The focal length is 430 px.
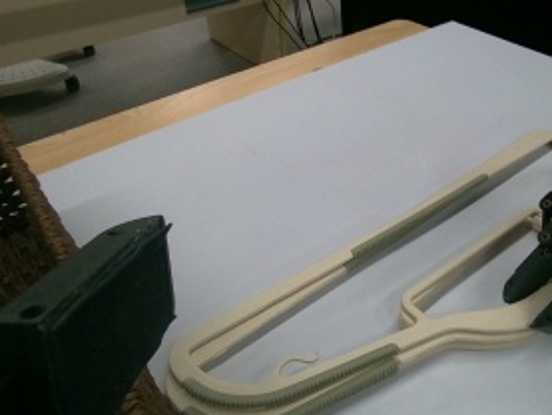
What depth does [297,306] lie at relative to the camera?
0.952 feet

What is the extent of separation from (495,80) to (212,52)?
1754mm

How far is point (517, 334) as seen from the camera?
25.1 centimetres

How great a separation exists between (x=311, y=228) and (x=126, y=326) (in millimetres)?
269

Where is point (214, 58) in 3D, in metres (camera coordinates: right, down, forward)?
(-0.275, -0.678, 2.017)

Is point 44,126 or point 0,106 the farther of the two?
point 0,106

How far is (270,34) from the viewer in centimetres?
179.7

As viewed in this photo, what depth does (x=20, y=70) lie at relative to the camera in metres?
1.733

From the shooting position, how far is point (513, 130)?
42.5 cm

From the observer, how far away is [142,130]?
49.5 centimetres

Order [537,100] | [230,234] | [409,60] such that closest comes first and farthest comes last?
[230,234] < [537,100] < [409,60]

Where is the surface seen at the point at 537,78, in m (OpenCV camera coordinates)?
(0.326, -0.161, 0.505)

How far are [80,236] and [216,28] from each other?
1961 mm

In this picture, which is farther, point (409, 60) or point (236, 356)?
point (409, 60)

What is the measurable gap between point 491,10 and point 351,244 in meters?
0.916

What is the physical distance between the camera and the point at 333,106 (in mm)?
479

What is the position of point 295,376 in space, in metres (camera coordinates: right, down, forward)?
(0.012, 0.097, 0.249)

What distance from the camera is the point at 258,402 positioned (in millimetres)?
242

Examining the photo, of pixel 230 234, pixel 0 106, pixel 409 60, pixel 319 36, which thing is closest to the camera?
pixel 230 234

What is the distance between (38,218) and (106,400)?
0.428ft

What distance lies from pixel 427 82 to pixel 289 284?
341 millimetres

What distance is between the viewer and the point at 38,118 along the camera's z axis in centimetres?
169.9

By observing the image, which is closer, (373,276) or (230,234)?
(373,276)
